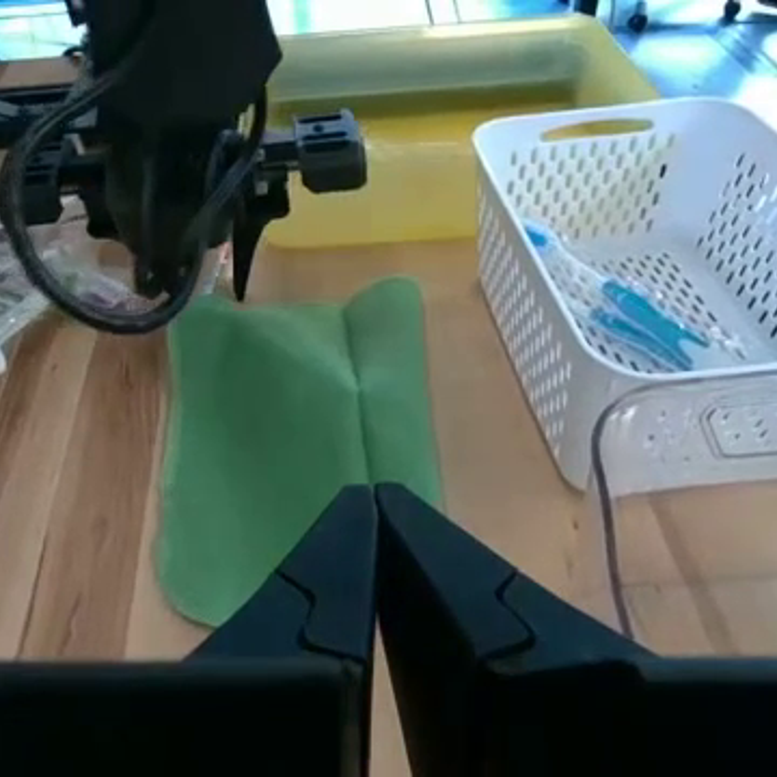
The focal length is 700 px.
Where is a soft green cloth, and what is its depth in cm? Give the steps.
Location: (298, 376)
Edges: (166, 466), (432, 439)
Size in pixels = √((432 - 166)² + (466 - 439)²) = 267 px
Real size ≈ 12.4 cm
Depth = focal length × real size / size in pixels = 700 × 12.4 / 267 = 32.5 cm
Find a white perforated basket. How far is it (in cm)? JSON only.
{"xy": [693, 206], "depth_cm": 37.7}
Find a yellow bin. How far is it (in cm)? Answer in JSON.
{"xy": [424, 78], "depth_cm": 52.8}
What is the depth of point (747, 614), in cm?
26.2
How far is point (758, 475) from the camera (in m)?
0.276
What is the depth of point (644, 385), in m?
0.215
